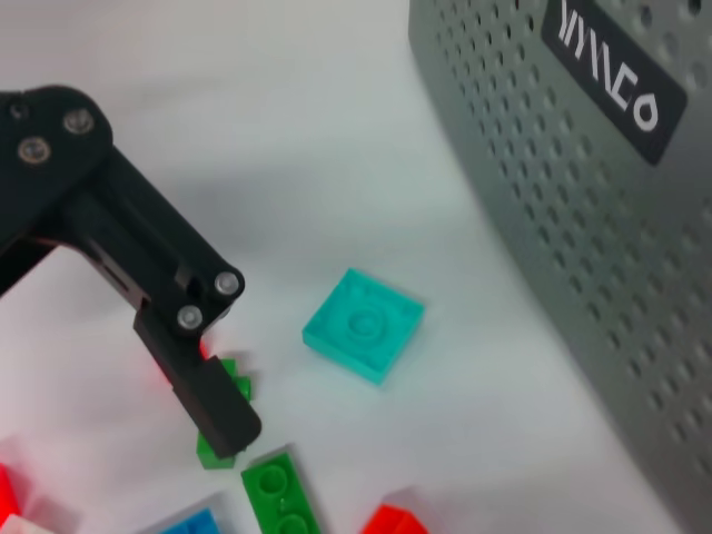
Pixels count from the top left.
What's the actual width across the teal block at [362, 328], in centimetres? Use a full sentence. The teal block at [362, 328] is approximately 3.2 centimetres in width.
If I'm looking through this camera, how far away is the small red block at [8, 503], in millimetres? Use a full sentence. The range from the camera to the small red block at [8, 503] is 201 millimetres.
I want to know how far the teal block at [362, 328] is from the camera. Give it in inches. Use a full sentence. Relative to the camera, the teal block at [362, 328] sits at a depth of 9.3 inches.
